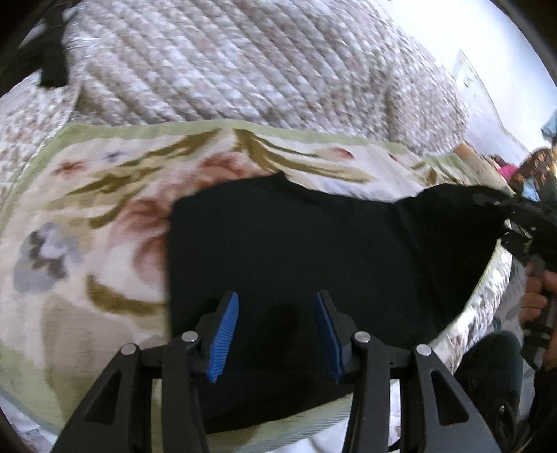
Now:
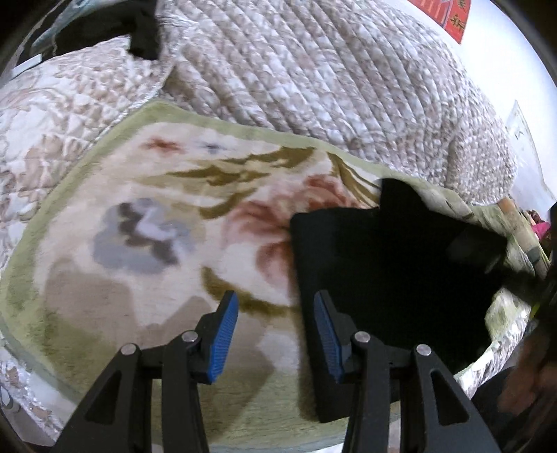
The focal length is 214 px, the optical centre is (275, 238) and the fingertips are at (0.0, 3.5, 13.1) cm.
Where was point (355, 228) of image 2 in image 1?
[241, 199]
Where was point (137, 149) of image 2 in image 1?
[47, 177]
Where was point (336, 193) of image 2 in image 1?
[232, 167]
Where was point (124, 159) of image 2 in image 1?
[36, 190]
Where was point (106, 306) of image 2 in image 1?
[22, 324]
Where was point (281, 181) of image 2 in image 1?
[174, 170]
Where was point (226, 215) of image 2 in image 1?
[115, 220]
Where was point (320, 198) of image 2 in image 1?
[210, 176]
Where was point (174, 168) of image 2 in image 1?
[74, 187]
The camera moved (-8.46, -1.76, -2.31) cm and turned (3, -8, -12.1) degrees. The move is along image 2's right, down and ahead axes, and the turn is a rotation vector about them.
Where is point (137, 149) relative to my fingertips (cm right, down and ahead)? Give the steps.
In image 1: (47, 177)
Lens distortion: too large to triangulate
Depth by eye: about 22.8 cm
Right of the camera: about -18.7 cm
Down from the camera: about -12.2 cm
From the fingertips = (right, down, depth) - fingertips = (-18.7, -12.2, 22.8) - (0.0, 3.5, 13.1) = (-18.7, -15.7, 9.7) cm
Between the fingers? no
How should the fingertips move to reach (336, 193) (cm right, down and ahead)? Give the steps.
In image 1: (232, 167)
Lens distortion: too large to triangulate
Depth by eye: about 28.5 cm
Right of the camera: about 8.6 cm
Down from the camera: about -6.3 cm
From the fingertips = (right, down, depth) - fingertips = (8.6, -6.3, 28.5) - (0.0, 3.5, 13.1) = (8.6, -9.8, 15.4) cm
Between the fingers? no
